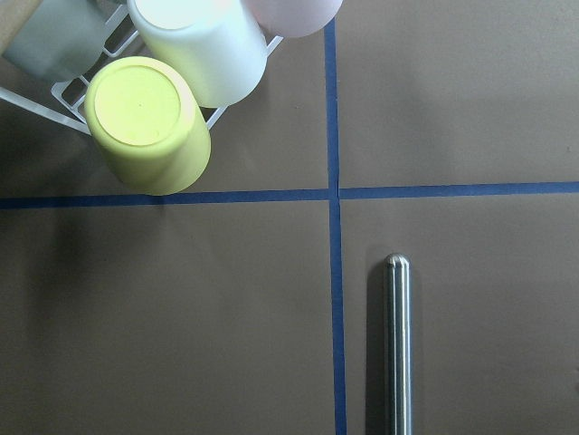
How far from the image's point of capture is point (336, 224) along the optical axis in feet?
1.22

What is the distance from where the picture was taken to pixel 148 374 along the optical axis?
0.38 meters

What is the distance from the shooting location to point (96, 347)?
377 mm

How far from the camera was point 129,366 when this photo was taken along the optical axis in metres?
0.38

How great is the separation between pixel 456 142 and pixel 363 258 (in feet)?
0.43

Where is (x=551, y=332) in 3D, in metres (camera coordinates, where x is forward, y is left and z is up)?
(0.363, -0.226, -0.097)

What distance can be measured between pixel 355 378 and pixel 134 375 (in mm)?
197

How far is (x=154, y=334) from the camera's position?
1.231 feet

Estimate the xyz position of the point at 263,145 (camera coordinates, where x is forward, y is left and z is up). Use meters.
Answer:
(0.375, 0.023, 0.066)

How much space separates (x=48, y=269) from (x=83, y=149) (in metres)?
0.11

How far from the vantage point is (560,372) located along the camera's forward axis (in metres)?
0.36

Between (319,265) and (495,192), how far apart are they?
16.6 cm

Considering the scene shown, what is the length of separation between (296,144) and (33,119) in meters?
0.24

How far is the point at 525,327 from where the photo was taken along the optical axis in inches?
14.32

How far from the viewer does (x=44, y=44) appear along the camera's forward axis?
272 mm

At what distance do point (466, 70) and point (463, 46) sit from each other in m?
0.02

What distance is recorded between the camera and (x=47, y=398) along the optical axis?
14.86 inches

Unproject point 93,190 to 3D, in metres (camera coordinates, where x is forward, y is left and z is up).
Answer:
(0.379, 0.177, 0.026)
